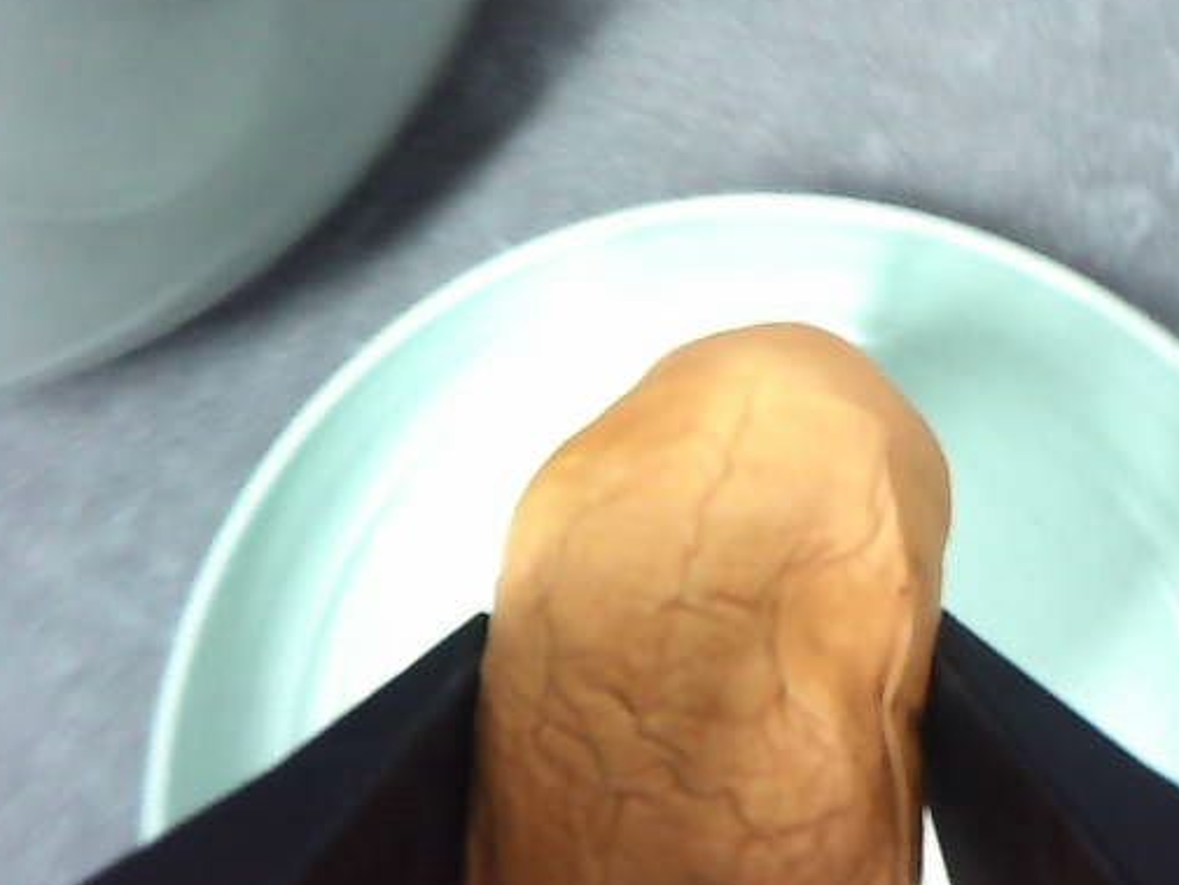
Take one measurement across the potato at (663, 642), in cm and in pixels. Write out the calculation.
True size ~ 4.2 cm
Opposite edges: (491, 628), (928, 664)
Apparent size = sqrt((928 - 491)**2 + (664 - 628)**2) = 438 px
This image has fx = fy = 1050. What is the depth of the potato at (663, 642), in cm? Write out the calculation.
Distance = focal length * true size / apparent size = 1050 * 4.2 / 438 = 10.1 cm
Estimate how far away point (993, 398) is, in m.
0.183
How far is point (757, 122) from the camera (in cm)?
21.1
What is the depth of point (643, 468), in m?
0.098
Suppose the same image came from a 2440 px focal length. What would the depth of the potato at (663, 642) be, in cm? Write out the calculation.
Distance = focal length * true size / apparent size = 2440 * 4.2 / 438 = 23.4 cm
